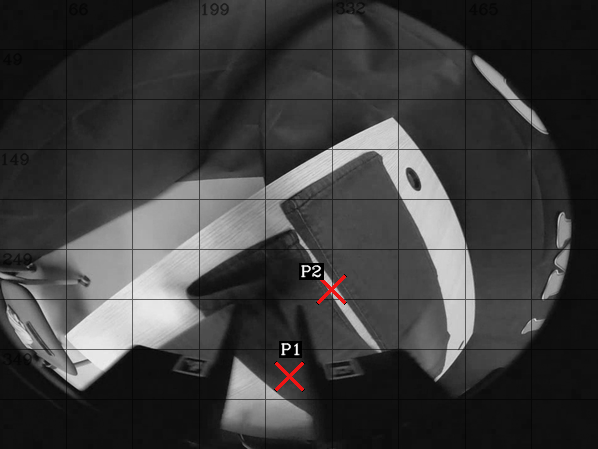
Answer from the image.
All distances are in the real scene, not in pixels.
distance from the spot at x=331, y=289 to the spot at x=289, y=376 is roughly 14.0 cm
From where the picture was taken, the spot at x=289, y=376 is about 17.6 cm away.
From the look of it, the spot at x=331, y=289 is 23.4 cm from the camera.
